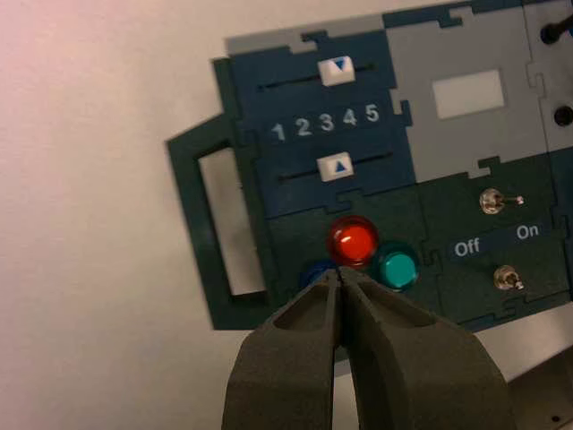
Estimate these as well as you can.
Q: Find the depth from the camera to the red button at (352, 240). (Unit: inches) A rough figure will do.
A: Maybe 9 inches.
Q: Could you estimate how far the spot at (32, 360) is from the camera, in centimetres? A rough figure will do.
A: Its depth is about 32 centimetres.
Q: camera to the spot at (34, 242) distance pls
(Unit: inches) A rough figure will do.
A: Somewhere near 12 inches.
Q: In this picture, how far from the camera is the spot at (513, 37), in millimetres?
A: Roughly 250 millimetres from the viewpoint.
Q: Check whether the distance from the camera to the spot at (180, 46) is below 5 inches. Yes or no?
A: no
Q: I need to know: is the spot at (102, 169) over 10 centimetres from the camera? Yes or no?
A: yes
